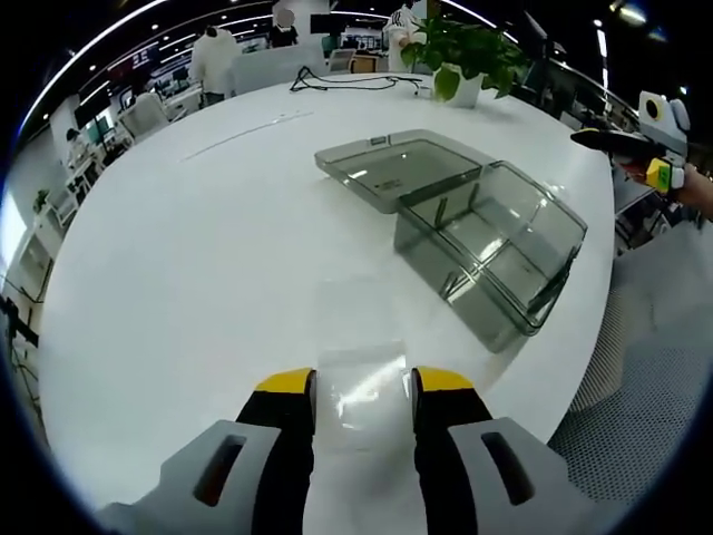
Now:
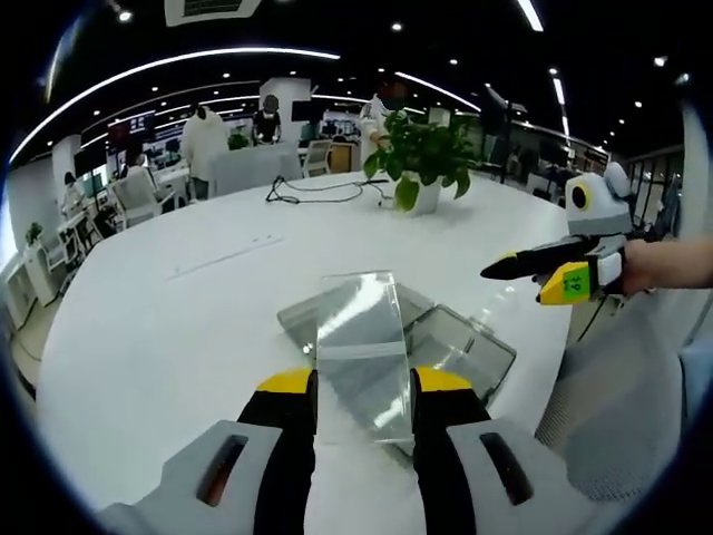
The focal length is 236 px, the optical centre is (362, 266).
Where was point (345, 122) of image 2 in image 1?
[368, 37]
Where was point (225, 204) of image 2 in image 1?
[245, 98]
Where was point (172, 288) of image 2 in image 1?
[185, 167]
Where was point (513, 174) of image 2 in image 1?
[544, 109]
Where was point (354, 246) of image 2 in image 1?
[395, 119]
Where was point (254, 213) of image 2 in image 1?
[278, 99]
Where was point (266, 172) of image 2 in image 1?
[288, 70]
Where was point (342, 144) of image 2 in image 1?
[365, 56]
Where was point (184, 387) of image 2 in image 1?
[189, 255]
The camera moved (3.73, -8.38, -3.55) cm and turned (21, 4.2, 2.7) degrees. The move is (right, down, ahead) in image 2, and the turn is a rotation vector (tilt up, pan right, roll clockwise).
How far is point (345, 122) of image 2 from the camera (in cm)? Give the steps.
In image 1: (368, 37)
Lens distortion: too large to triangulate
Estimated depth ≈ 469.2 cm
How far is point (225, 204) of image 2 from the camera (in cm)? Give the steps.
In image 1: (245, 98)
Lens distortion: too large to triangulate
Estimated depth ≈ 77.4 cm
